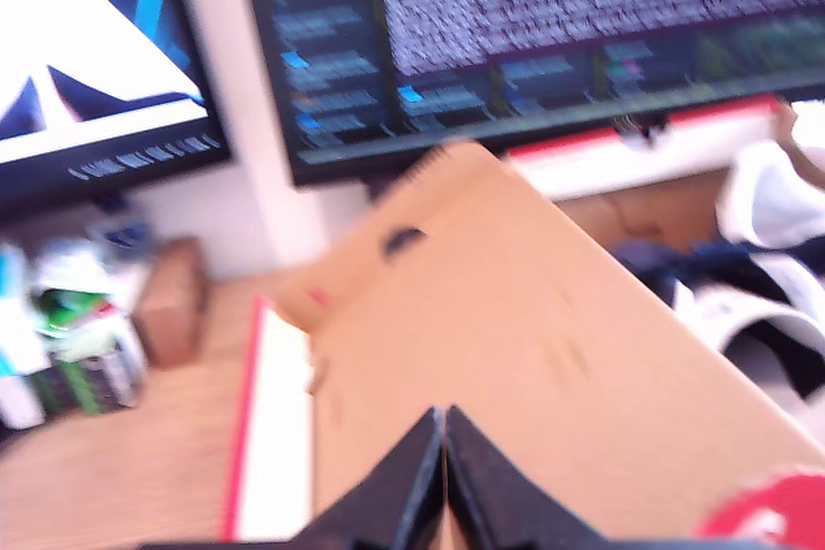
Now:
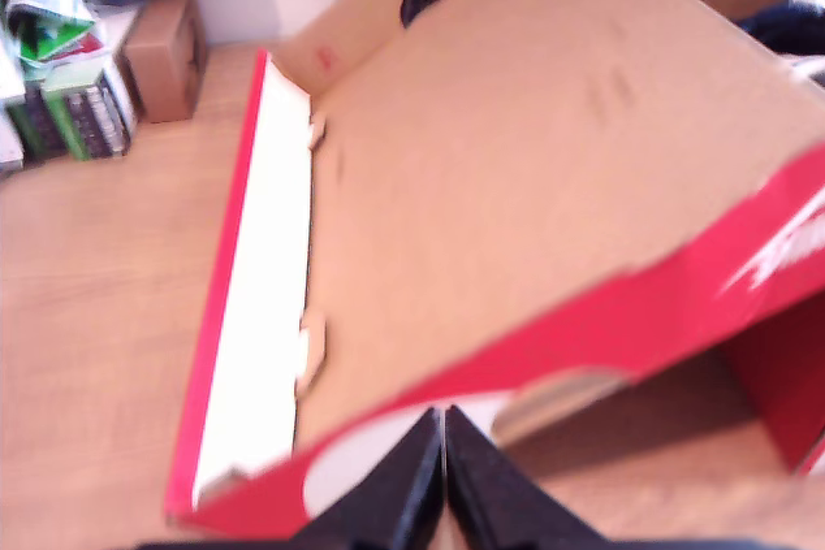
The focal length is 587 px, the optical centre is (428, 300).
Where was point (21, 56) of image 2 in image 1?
[44, 330]
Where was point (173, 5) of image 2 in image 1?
[182, 262]
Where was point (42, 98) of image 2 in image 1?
[61, 367]
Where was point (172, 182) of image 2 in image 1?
[180, 433]
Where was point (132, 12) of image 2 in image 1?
[144, 269]
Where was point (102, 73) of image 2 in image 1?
[116, 340]
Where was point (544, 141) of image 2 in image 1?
[517, 405]
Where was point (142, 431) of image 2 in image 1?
out of view
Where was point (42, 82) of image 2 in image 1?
[62, 353]
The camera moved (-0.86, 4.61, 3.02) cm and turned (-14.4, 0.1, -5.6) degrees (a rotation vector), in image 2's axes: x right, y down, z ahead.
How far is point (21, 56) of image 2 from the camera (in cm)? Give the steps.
Same point in image 1: (44, 330)
Lens distortion: small
Without the rotation = (44, 330) rotated by (14.4, -0.1, 5.6) degrees = (38, 142)
Shift in y = 142 - 56 = 86 px
Pixels from centre = 142 - 300 = -158 px
Depth = (focal length * move down - pixels from centre * move ahead) / shift = (587 * 4.61 - (-158) * 3.02) / 86 = (2706.07 - (-477.16)) / 86 = 3183.23 / 86 = 37.0 cm
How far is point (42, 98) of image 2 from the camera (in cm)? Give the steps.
Same point in image 1: (61, 367)
Lens distortion: small
Without the rotation = (61, 367) rotated by (14.4, -0.1, 5.6) degrees = (58, 182)
Shift in y = 182 - 98 = 84 px
Pixels from centre = 182 - 300 = -118 px
Depth = (focal length * move down - pixels from centre * move ahead) / shift = (587 * 4.61 - (-118) * 3.02) / 84 = (2706.07 - (-356.36)) / 84 = 3062.43 / 84 = 36.5 cm
